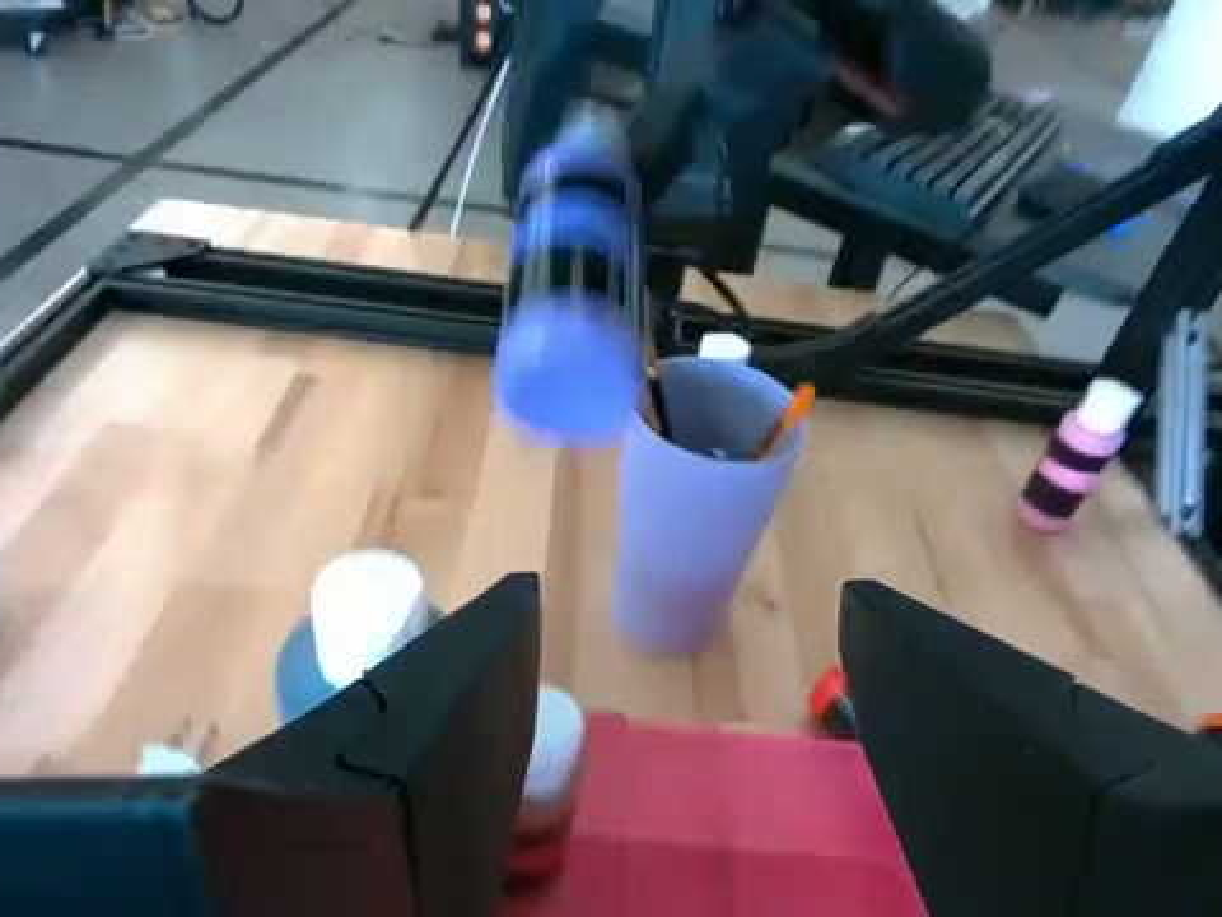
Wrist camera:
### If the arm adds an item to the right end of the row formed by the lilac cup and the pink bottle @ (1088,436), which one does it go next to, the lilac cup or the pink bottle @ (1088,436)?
the pink bottle

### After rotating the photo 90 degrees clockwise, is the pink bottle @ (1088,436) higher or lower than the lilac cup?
lower

